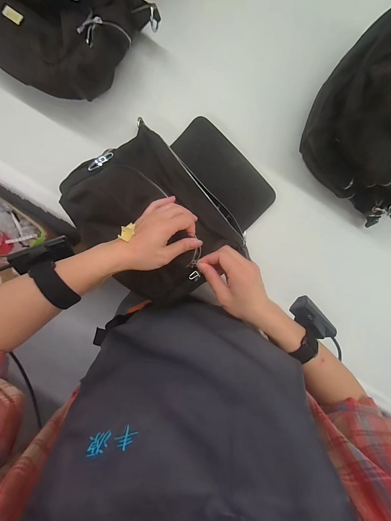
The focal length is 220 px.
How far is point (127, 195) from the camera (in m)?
0.326
